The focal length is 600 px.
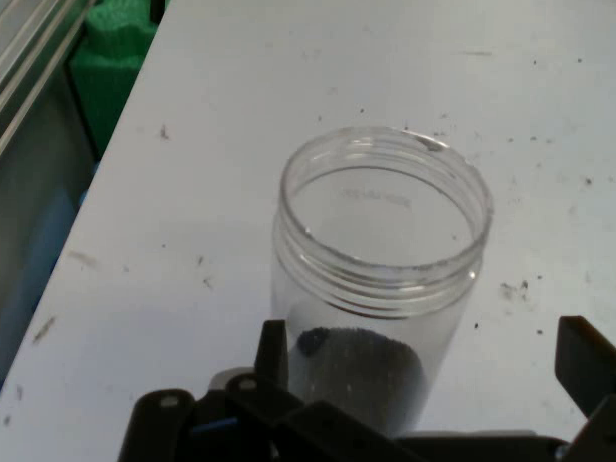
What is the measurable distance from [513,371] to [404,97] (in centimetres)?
25.6

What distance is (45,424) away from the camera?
1.040 ft

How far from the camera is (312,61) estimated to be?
541 mm

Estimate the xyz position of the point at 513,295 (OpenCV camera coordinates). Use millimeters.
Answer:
(126, 40, 376)

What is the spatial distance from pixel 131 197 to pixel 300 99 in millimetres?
166

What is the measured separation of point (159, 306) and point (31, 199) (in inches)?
19.47

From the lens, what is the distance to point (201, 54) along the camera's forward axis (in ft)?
1.79

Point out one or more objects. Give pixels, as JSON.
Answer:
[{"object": "jar", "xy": [382, 281]}]

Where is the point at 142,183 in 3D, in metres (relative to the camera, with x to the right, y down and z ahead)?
(-0.119, -0.034, 0.436)

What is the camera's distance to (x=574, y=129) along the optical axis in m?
0.48

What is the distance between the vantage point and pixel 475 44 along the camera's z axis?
0.56m

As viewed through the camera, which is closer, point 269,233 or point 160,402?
point 160,402

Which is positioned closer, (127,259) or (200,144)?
(127,259)

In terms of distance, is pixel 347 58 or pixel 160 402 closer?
pixel 160 402

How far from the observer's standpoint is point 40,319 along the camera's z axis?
0.36m

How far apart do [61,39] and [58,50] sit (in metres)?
0.01

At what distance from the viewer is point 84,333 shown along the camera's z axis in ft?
1.16

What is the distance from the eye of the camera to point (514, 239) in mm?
406
